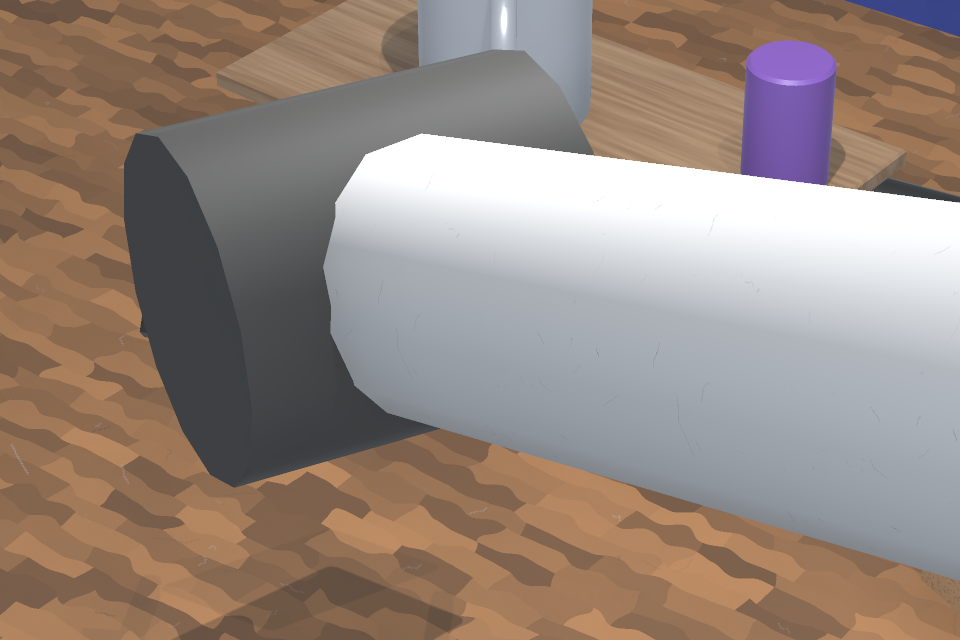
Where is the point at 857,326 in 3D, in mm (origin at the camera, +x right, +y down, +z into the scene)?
(62, 1, 449)

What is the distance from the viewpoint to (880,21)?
1.37 m

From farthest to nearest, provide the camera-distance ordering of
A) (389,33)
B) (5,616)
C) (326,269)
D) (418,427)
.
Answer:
(389,33) > (5,616) > (418,427) > (326,269)

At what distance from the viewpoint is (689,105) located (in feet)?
3.52

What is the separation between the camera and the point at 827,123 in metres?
1.00

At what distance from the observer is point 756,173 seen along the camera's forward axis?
1012 mm

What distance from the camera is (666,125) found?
3.481ft

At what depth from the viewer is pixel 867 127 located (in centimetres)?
128.7

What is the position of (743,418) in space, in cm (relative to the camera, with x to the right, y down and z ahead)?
(4.6, 1.7, 47.1)

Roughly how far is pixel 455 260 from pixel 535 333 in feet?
0.11

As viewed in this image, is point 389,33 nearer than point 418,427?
No

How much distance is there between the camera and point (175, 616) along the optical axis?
997mm

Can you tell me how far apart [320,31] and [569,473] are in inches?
8.49

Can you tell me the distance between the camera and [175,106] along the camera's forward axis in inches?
51.50

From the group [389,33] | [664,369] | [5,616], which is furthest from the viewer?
[389,33]

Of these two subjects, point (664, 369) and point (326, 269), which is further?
point (326, 269)

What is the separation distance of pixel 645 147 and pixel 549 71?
4.8 centimetres

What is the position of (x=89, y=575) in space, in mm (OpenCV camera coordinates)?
(-146, 96, 1016)

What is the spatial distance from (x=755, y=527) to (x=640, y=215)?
541 mm

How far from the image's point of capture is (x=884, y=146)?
1.05 metres

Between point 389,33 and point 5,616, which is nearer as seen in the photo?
point 5,616

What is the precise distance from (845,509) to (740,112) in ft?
2.04

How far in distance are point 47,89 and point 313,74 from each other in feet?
0.88
